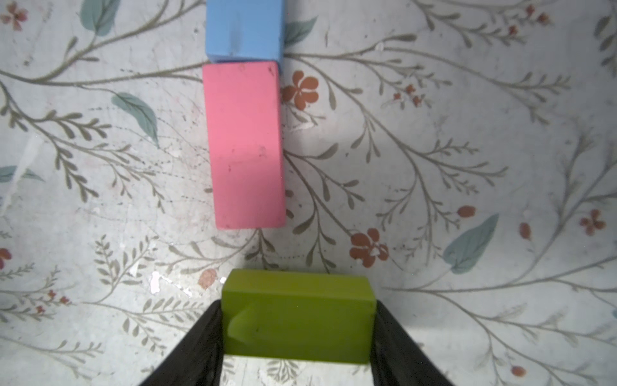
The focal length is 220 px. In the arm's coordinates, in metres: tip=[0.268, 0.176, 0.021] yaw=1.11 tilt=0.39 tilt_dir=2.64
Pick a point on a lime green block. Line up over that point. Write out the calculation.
Lime green block: at (296, 317)
Going straight down, the gripper lands at: (300, 312)
Error right in the image ≈ -0.003 m
Error up in the image ≈ 0.005 m, after correcting for the viewing angle (in raw pixels, the point is below the landing spot)
Image right, in the arm's axes = (cos(yaw), sin(yaw)) = (cos(1.11), sin(1.11)) = (0.445, 0.896)
Image up, in the arm's axes = (-sin(yaw), cos(yaw)) = (-0.896, 0.445)
Move = error right × image right + error up × image up = -0.003 × (0.445, 0.896) + 0.005 × (-0.896, 0.445) = (-0.006, 0.000) m
New position = tip + move = (0.268, 0.176) + (-0.006, 0.000) = (0.262, 0.176) m
Length of the move = √((-0.006)² + 0.000²) = 0.006 m
Lined up to begin with (within 0.02 m)? 0.006 < 0.02, so yes
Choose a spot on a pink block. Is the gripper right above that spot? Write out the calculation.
Pink block: at (245, 143)
Going straight down, the gripper lands at: (300, 312)
Error right in the image ≈ -0.023 m
Error up in the image ≈ 0.068 m
Image right, in the arm's axes = (cos(yaw), sin(yaw)) = (cos(1.11), sin(1.11)) = (0.445, 0.896)
Image up, in the arm's axes = (-sin(yaw), cos(yaw)) = (-0.896, 0.445)
Move = error right × image right + error up × image up = -0.023 × (0.445, 0.896) + 0.068 × (-0.896, 0.445) = (-0.071, 0.010) m
New position = tip + move = (0.268, 0.176) + (-0.071, 0.010) = (0.197, 0.186) m
Length of the move = √((-0.071)² + 0.010²) = 0.072 m
Lined up (within 0.02 m)? 0.072 ≥ 0.02, so no
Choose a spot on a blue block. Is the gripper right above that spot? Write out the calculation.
Blue block: at (243, 30)
Going straight down, the gripper lands at: (300, 312)
Error right in the image ≈ -0.023 m
Error up in the image ≈ 0.107 m
Image right, in the arm's axes = (cos(yaw), sin(yaw)) = (cos(1.11), sin(1.11)) = (0.445, 0.896)
Image up, in the arm's axes = (-sin(yaw), cos(yaw)) = (-0.896, 0.445)
Move = error right × image right + error up × image up = -0.023 × (0.445, 0.896) + 0.107 × (-0.896, 0.445) = (-0.106, 0.027) m
New position = tip + move = (0.268, 0.176) + (-0.106, 0.027) = (0.162, 0.203) m
Length of the move = √((-0.106)² + 0.027²) = 0.109 m
Lined up (within 0.02 m)? 0.109 ≥ 0.02, so no
